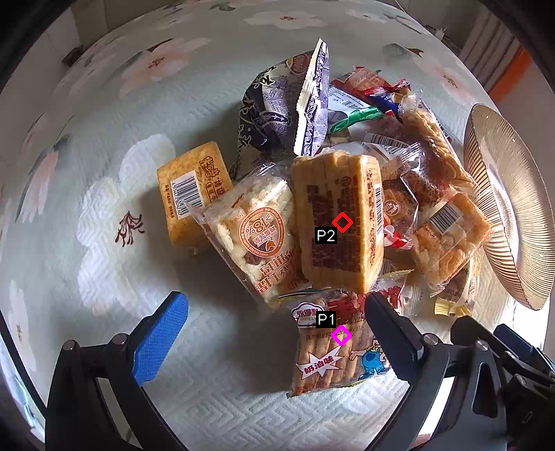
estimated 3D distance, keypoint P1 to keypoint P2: 79mm.
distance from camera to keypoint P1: 126mm.
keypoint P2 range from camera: 101mm.
